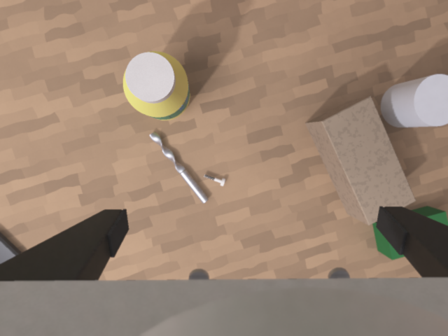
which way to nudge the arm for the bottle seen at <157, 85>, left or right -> Left.
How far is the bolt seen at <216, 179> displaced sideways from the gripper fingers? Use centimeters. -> Left: 2 centimeters.
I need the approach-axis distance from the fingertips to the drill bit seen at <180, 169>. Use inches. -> About 7 inches.
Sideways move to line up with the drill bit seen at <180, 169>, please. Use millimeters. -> Left: 51 millimeters.
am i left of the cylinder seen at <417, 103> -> Yes.
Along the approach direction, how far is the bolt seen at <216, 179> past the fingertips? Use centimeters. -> About 17 centimeters.
